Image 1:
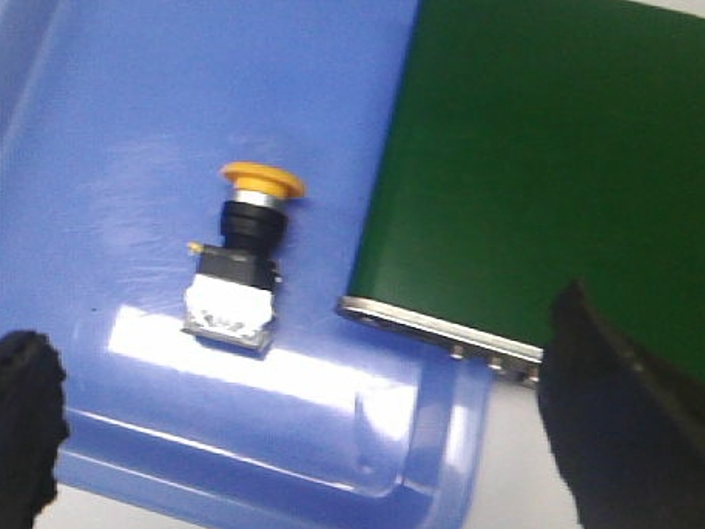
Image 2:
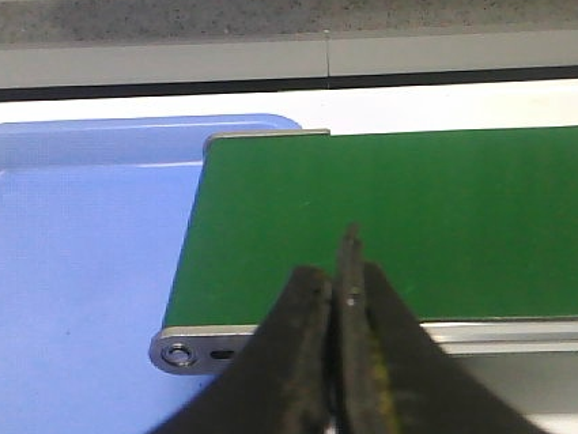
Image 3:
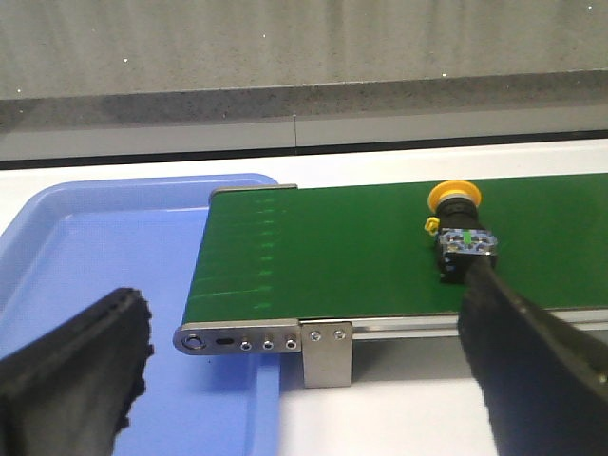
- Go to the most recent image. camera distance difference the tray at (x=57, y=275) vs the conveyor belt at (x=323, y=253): 9.1 centimetres
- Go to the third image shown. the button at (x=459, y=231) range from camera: 32.0 centimetres
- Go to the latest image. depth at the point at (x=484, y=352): 9.9 centimetres
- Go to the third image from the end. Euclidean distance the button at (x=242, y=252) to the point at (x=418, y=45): 11.3 centimetres
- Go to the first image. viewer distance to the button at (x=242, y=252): 32.0 centimetres
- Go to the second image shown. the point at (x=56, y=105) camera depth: 59.8 centimetres
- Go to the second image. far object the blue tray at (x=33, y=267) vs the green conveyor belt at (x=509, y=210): the blue tray
